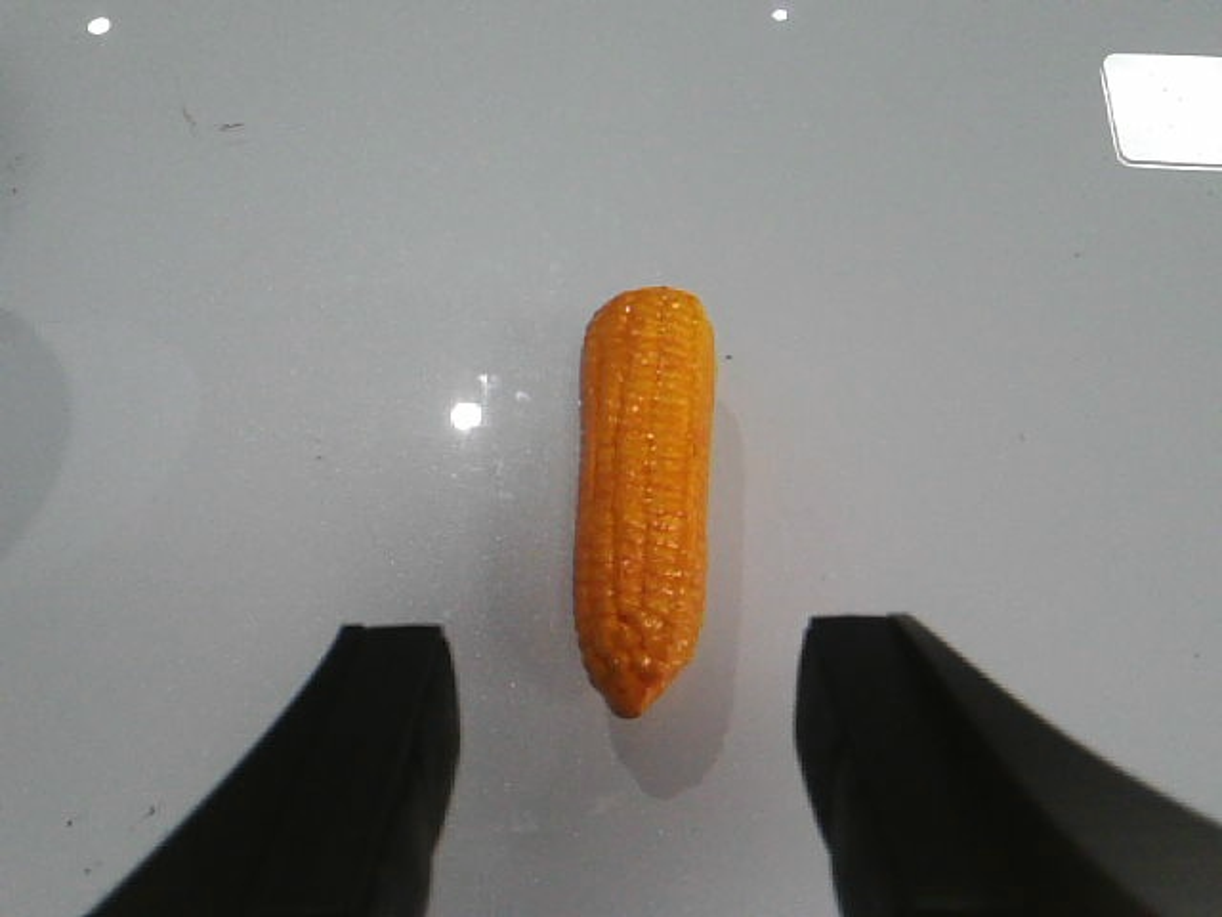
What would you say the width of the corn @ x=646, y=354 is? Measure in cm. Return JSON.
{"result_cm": 3.7}
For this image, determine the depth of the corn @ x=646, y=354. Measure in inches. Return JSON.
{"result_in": 11.4}
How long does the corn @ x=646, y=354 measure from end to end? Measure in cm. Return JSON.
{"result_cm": 13.1}
